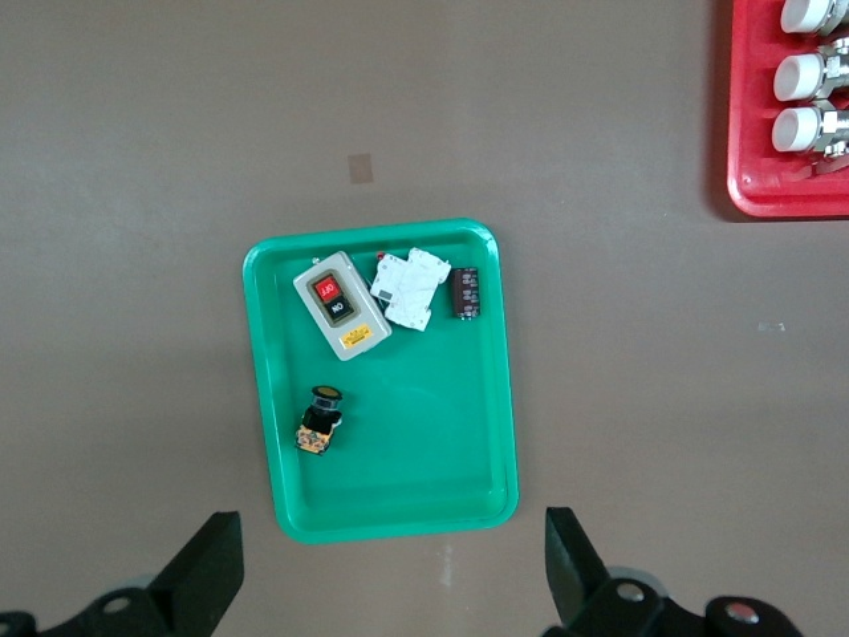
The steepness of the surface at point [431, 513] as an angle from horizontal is 51°.
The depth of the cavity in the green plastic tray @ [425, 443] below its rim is 1.1 inches.
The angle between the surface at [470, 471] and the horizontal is 1°.
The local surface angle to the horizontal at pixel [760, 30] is 5°.
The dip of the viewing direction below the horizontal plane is 83°.
